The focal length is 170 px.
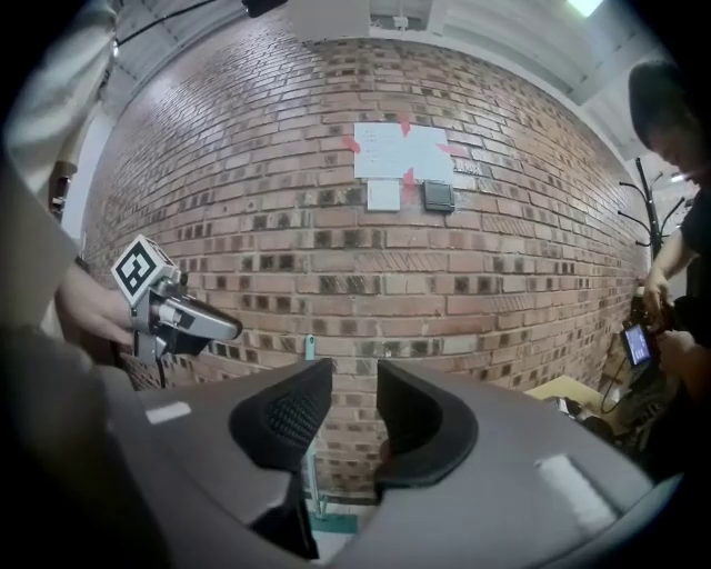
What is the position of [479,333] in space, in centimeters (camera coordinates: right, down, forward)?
(37.6, 16.7, 43.2)

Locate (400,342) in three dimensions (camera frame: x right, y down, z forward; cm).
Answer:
(12.4, 17.9, 44.7)

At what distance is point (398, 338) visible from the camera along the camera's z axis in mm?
447

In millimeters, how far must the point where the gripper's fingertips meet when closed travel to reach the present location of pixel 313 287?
366

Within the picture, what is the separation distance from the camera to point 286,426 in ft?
0.20

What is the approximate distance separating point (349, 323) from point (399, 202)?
0.36 meters

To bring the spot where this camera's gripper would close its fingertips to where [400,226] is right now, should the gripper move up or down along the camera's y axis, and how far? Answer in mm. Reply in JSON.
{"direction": "up", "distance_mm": 198}

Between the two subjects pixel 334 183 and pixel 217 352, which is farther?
pixel 217 352

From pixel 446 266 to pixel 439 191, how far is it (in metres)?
0.21

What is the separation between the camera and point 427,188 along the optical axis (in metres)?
0.41

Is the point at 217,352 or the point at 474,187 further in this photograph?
the point at 217,352

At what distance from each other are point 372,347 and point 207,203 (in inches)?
29.87

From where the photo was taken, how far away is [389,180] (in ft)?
1.41

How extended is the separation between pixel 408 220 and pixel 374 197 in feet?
0.36

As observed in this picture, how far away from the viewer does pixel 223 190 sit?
462 millimetres

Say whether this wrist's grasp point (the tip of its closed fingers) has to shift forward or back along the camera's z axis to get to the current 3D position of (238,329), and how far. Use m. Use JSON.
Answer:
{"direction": "forward", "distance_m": 0.091}

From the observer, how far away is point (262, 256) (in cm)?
46.0

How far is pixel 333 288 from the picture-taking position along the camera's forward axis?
1.481 feet

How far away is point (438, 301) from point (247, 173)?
73.1 centimetres

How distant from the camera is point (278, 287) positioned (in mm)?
460

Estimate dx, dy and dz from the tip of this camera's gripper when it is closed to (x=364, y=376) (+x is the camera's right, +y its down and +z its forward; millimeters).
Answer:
(33, 233, 349)

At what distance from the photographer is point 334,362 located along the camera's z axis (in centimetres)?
45.8

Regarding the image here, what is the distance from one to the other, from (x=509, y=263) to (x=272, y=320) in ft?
2.47

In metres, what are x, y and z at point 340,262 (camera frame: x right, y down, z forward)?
(-0.042, -0.045, 0.448)
